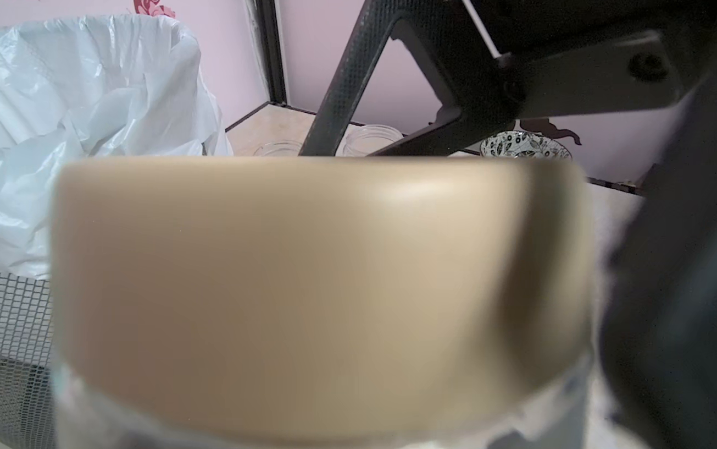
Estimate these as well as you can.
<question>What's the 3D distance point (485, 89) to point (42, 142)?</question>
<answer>159 mm</answer>
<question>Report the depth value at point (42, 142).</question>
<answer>125 mm</answer>
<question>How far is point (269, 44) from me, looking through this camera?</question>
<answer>811 mm</answer>
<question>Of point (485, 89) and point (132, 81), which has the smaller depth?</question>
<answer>point (485, 89)</answer>
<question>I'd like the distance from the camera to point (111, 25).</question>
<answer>279 mm</answer>
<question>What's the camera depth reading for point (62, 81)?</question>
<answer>292 mm</answer>
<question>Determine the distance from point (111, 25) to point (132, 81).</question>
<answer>48 mm</answer>
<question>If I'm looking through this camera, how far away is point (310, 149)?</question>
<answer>102 mm</answer>
